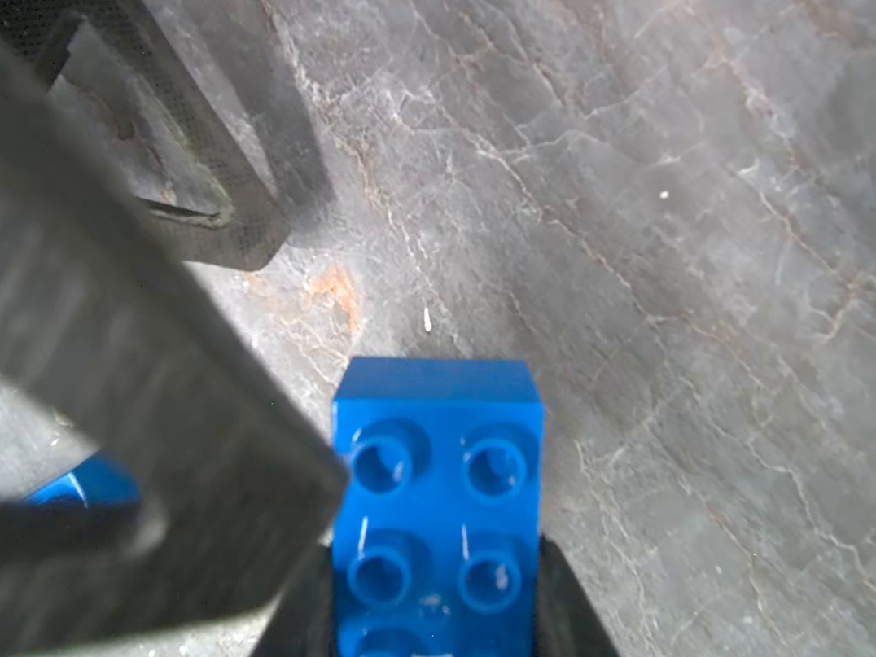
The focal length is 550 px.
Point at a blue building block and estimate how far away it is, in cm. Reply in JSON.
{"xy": [439, 428], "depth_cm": 8.1}
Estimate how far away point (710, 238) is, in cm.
15.0
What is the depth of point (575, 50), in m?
0.15
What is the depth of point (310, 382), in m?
0.15
